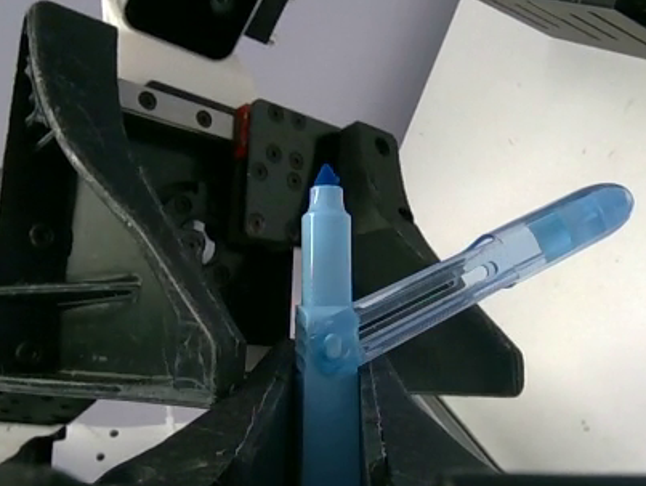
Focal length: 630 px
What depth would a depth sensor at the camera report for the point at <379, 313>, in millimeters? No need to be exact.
141 mm
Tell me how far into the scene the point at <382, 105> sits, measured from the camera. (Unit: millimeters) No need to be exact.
771 mm
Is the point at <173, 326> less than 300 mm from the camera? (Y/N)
Y
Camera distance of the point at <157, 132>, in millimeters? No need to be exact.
208 mm
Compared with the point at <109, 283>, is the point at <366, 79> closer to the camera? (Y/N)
N
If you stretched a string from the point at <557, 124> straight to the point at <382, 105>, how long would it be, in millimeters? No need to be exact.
271 mm
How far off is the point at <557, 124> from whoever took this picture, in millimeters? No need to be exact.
542 mm
